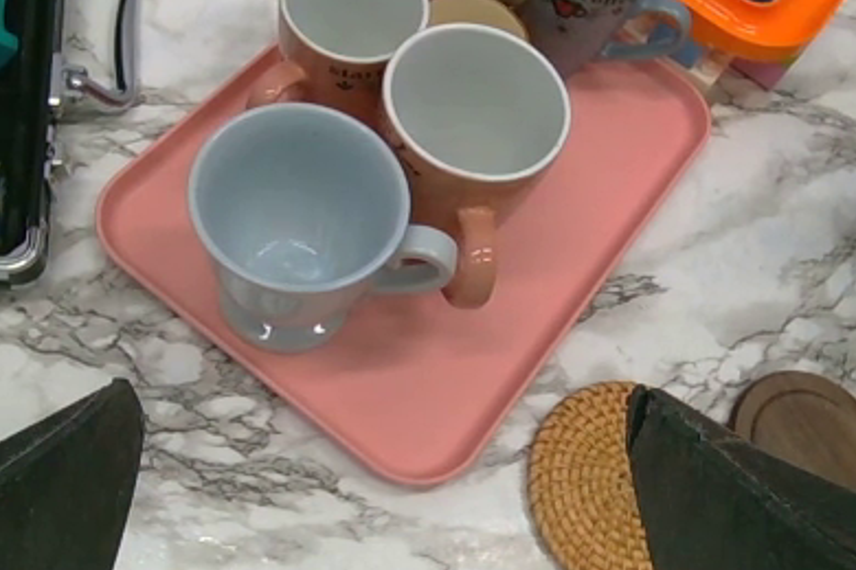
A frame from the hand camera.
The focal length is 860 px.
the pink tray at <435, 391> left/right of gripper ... Right.
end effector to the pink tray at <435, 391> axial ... 6 inches.
